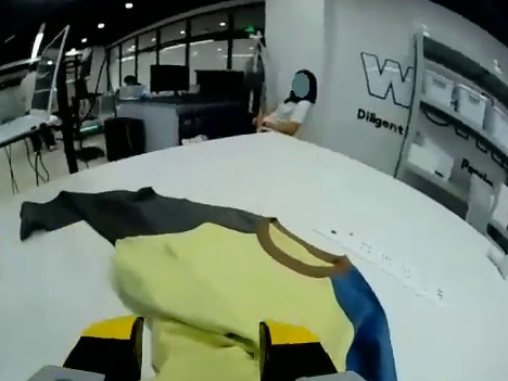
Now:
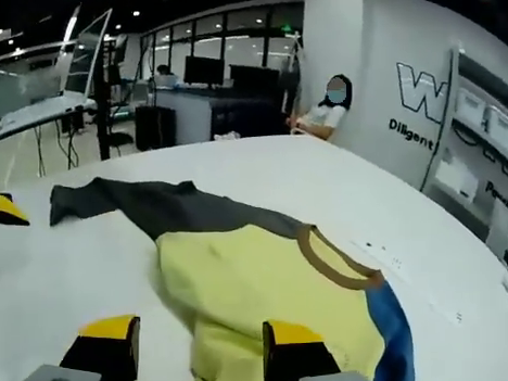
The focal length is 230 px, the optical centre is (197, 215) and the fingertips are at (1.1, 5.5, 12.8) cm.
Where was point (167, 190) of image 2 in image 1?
[129, 198]
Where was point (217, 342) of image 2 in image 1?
[172, 337]
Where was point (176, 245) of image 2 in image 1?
[132, 249]
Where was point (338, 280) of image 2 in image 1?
[300, 269]
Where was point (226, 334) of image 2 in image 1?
[180, 329]
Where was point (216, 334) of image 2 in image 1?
[171, 329]
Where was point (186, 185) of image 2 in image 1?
[145, 191]
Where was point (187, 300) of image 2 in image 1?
[142, 299]
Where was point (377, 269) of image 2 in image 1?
[342, 255]
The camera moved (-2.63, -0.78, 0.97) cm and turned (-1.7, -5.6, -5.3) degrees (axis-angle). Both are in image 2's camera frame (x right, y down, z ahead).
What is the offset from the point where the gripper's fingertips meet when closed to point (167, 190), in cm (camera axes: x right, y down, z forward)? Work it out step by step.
Same point in image 1: (129, 198)
Lens distortion: too large to triangulate
Depth ≈ 35.9 cm
Right of the camera = (x - centre x) × depth / focal length = (167 - 197) × 35.9 / 230 = -4.7 cm
Down from the camera = (y - centre y) × depth / focal length = (190 - 215) × 35.9 / 230 = -3.9 cm
Offset = (right, down, depth) - fingertips = (-4.7, -3.9, 35.9) - (1.1, 5.5, 12.8) = (-5.8, -9.4, 23.1) cm
Between the fingers? no
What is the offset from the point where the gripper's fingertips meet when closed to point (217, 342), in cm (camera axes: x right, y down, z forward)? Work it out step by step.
Same point in image 1: (172, 337)
Lens distortion: too large to triangulate
Depth ≈ 15.9 cm
Right of the camera ≈ 1.6 cm
Down from the camera ≈ 9.9 cm
Offset = (right, down, depth) - fingertips = (1.6, 9.9, 15.9) - (1.1, 5.5, 12.8) = (0.5, 4.4, 3.1) cm
Between the fingers? no
